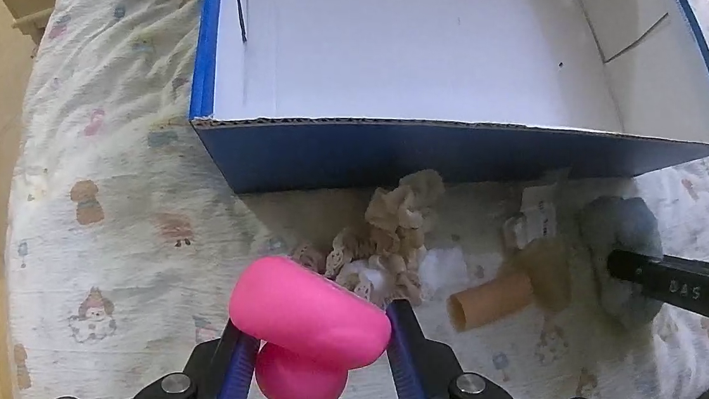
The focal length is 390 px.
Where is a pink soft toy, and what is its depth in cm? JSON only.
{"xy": [307, 320], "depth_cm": 8.9}
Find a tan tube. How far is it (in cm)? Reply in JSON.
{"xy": [485, 304], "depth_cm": 20.9}
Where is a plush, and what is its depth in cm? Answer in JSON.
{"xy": [621, 225], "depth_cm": 20.6}
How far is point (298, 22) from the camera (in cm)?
26.4
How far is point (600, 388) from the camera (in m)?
0.20
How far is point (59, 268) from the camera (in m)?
0.19
